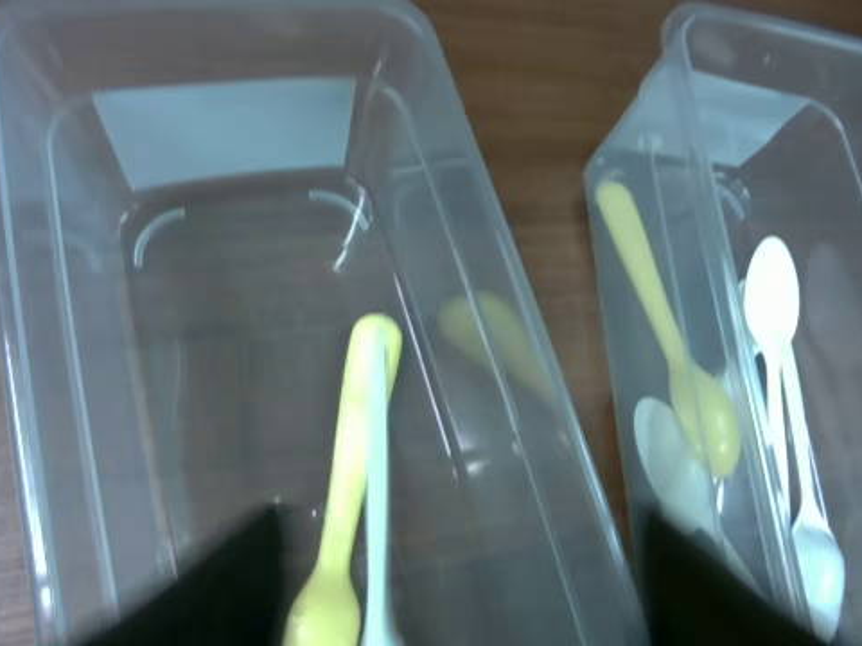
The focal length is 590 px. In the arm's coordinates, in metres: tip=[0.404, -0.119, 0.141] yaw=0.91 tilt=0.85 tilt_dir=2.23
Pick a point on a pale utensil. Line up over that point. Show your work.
Pale utensil: at (378, 575)
Spot straight below the gripper: (360, 538)
Gap right in the image ≈ 0.008 m
Gap up in the image ≈ -0.014 m
Image right, in the arm's axes = (cos(yaw), sin(yaw)) = (cos(0.91), sin(0.91)) = (0.614, 0.790)
Image up, in the arm's axes = (-sin(yaw), cos(yaw)) = (-0.790, 0.614)
Move = gap right × image right + gap up × image up = 0.008 × (0.614, 0.790) + (-0.014) × (-0.790, 0.614) = (0.016, -0.002) m
New position = tip + move = (0.404, -0.119) + (0.016, -0.002) = (0.420, -0.121) m
Length of the move = √(0.016² + (-0.002)²) = 0.016 m
Lined up before moving (within 0.02 m)? 0.016 < 0.02, so yes
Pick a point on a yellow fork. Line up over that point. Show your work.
Yellow fork: at (352, 467)
Spot straight below the gripper: (360, 538)
Gap right in the image ≈ -0.004 m
Gap up in the image ≈ 0.027 m
Image right, in the arm's axes = (cos(yaw), sin(yaw)) = (cos(0.91), sin(0.91)) = (0.614, 0.790)
Image up, in the arm's axes = (-sin(yaw), cos(yaw)) = (-0.790, 0.614)
Move = gap right × image right + gap up × image up = -0.004 × (0.614, 0.790) + 0.027 × (-0.790, 0.614) = (-0.024, 0.013) m
New position = tip + move = (0.404, -0.119) + (-0.024, 0.013) = (0.380, -0.106) m
Length of the move = √((-0.024)² + 0.013²) = 0.027 m
Lined up before moving (within 0.02 m)? 0.027 ≥ 0.02, so no
